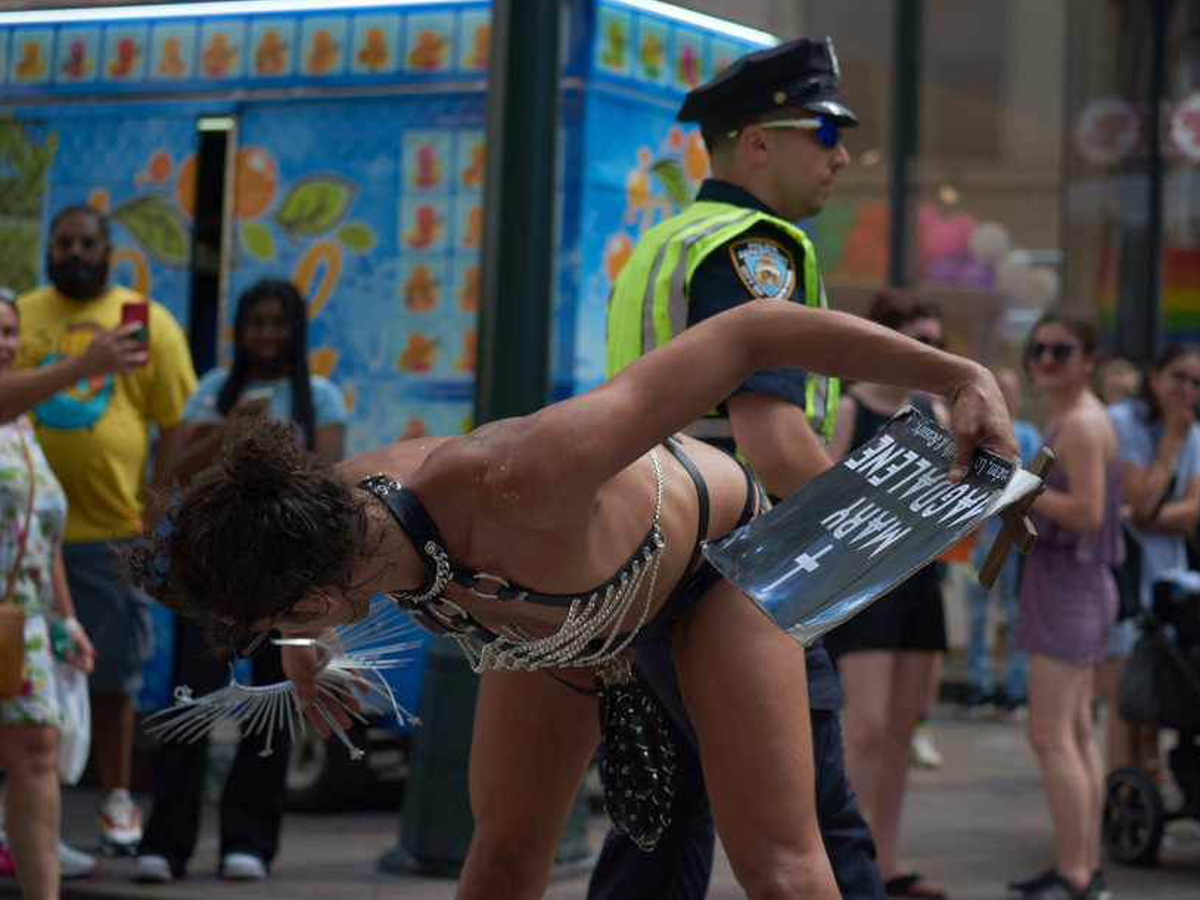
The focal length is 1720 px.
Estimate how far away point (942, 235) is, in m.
11.05
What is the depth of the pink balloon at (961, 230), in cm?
1109.4
